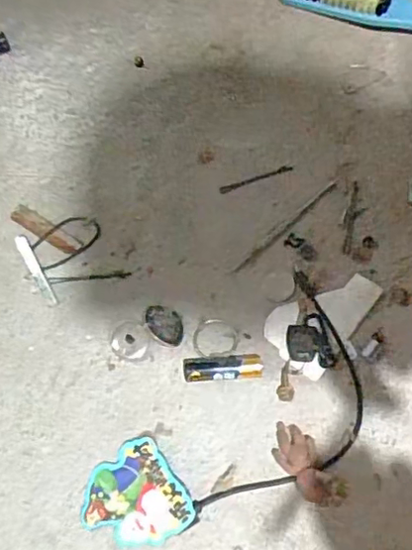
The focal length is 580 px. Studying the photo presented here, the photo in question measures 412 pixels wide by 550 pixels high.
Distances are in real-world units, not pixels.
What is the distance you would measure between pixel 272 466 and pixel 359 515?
0.190ft

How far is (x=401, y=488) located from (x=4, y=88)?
0.412 metres

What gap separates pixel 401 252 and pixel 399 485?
15.5 cm

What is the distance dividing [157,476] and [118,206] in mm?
189

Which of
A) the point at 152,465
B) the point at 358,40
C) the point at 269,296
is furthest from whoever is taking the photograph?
the point at 358,40

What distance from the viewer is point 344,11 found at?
467 millimetres

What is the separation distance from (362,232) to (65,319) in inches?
8.47

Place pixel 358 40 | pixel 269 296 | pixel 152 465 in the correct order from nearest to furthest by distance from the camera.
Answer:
pixel 152 465 → pixel 269 296 → pixel 358 40

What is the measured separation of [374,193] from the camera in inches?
16.41

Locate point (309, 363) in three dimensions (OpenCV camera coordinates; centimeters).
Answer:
(6.7, 5.7, 37.3)

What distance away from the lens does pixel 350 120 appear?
44.3 centimetres

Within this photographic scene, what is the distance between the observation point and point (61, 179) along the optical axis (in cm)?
43.3

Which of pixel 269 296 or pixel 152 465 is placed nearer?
pixel 152 465

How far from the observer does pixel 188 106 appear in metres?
0.455

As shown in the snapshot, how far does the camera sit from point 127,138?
0.445 metres

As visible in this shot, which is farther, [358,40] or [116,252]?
[358,40]

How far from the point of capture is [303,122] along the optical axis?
1.451ft

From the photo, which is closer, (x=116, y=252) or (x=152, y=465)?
(x=152, y=465)

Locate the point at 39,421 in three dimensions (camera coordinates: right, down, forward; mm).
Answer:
(-106, 93, 371)

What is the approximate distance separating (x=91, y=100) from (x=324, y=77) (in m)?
0.184

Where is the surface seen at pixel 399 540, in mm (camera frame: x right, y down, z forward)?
(113, 155, 332)

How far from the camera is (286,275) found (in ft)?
1.298

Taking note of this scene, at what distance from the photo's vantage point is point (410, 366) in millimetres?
372
